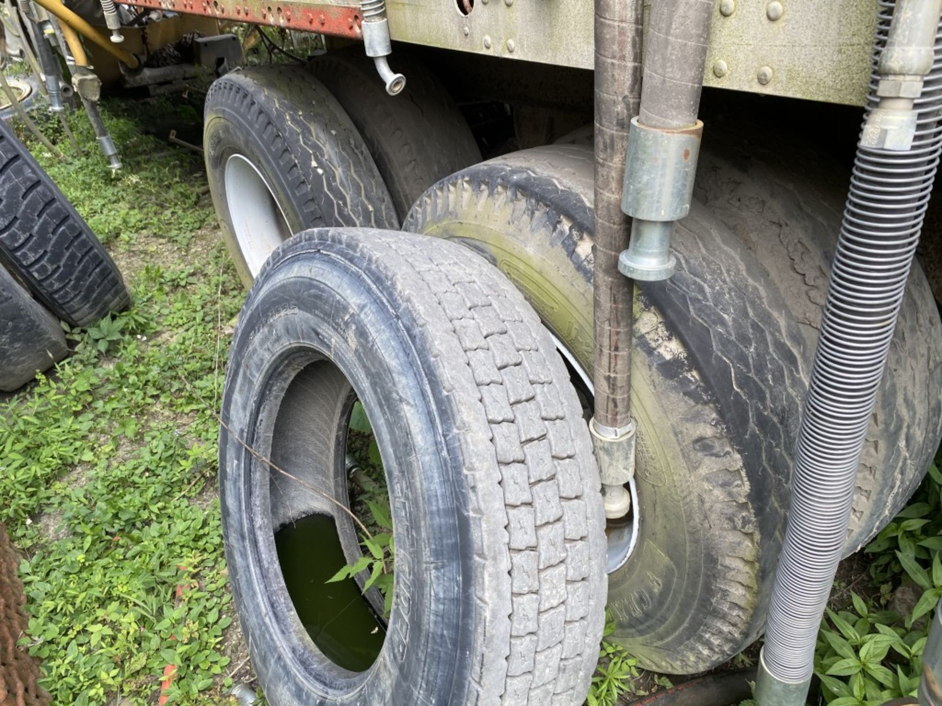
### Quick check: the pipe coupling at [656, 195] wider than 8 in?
No

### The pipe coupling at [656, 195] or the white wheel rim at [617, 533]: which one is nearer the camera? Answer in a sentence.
Depth-wise, of the pipe coupling at [656, 195] and the white wheel rim at [617, 533], the nearer is the pipe coupling.

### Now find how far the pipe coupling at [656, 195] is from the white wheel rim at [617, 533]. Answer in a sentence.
Measured point to point, the white wheel rim at [617, 533] and the pipe coupling at [656, 195] are 654 mm apart.

